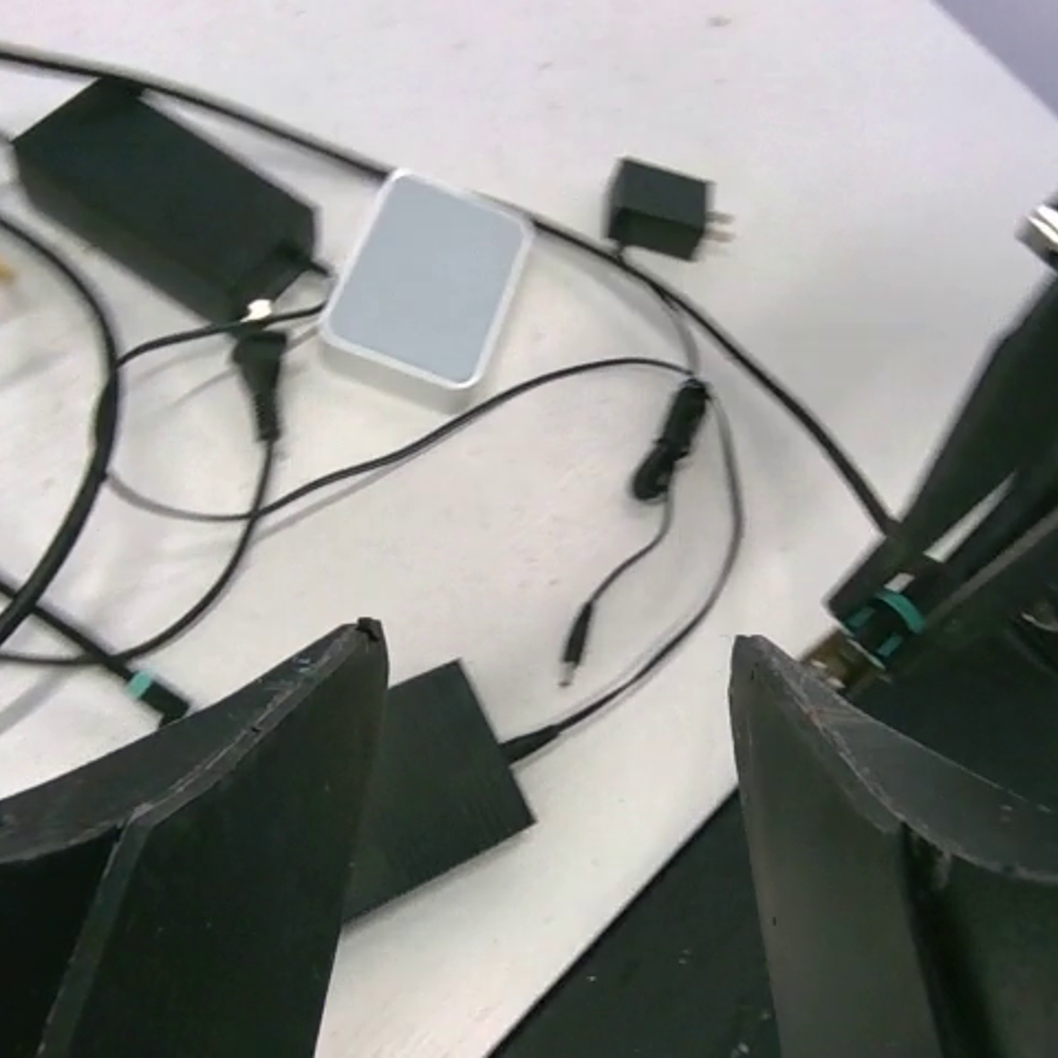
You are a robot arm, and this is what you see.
Query: Is the breadth of the plug at (x=657, y=214) smaller than 3.8 in?
A. Yes
B. No
Result: A.
Query: How far does the plug at (x=657, y=214) lie from the point of view of this shot?
A. 27.9 in
B. 18.3 in
Result: B.
Query: Tell me how long the plug at (x=657, y=214) is, end to end.
A. 1.4 in
B. 2.3 in
Result: B.
